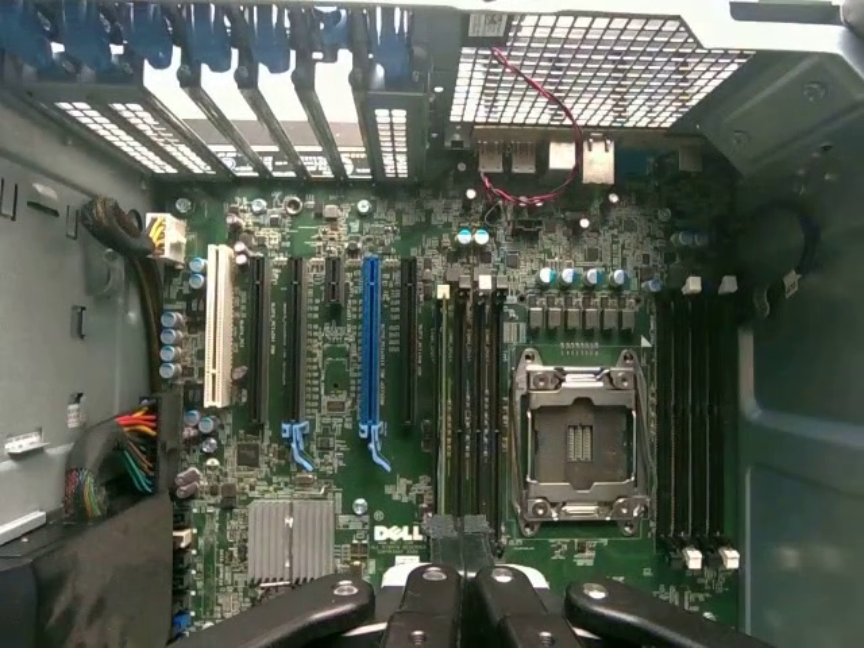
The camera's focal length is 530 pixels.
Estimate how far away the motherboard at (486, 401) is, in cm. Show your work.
Physical span ≈ 27.0 cm
Edges: (186, 412), (670, 395)
Apparent span = √((670 − 186)² + (412 − 395)²) = 484 px
Depth = focal length × physical span / apparent span = 530 × 27.0 / 484 = 29.6 cm
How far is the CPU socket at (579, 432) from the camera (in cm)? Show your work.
Physical span ≈ 8.5 cm
Edges: (579, 367), (579, 520)
Apparent span = 520 − 367 = 153 px
Depth = focal length × physical span / apparent span = 530 × 8.5 / 153 = 29.4 cm
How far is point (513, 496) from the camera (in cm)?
29.6
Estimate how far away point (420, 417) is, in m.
0.298
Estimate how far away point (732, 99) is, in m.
0.230
